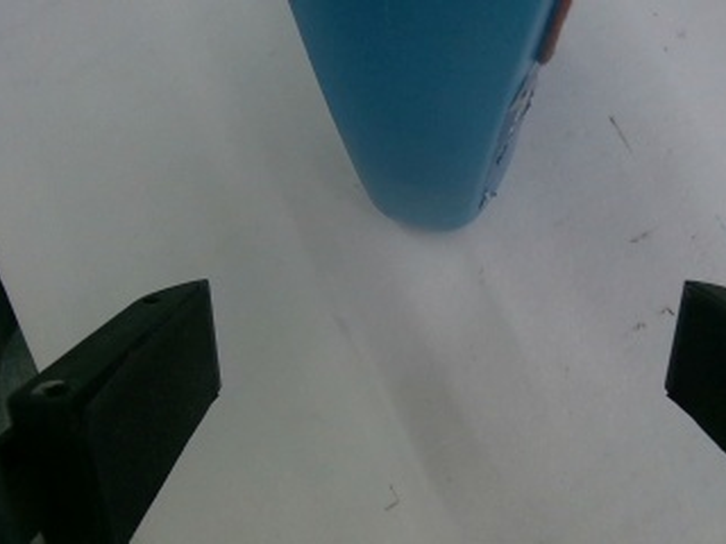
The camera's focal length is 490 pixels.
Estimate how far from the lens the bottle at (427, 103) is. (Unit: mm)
Approx. 86 millimetres.

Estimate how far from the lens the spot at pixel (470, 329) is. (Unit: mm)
Approx. 175 millimetres.

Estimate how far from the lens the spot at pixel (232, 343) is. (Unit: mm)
Approx. 188 millimetres.

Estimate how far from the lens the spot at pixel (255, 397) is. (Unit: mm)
Approx. 184 millimetres.

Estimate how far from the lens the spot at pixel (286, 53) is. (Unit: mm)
Approx. 198 millimetres.

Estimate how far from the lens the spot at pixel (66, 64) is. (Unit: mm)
Approx. 212 millimetres.

